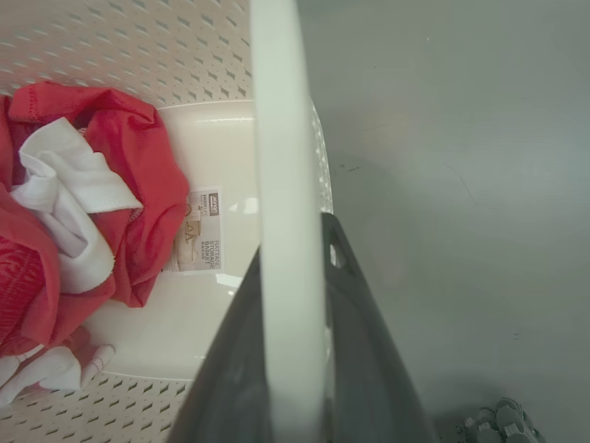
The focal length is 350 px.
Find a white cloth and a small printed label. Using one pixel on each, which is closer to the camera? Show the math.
White cloth: at (69, 194), depth: about 19.0 cm
Small printed label: at (203, 229), depth: about 23.4 cm
Comparison: 19.0 < 23.4
Answer: white cloth
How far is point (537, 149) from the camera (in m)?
0.305
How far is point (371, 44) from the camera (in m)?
0.345
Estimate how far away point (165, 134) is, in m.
0.225
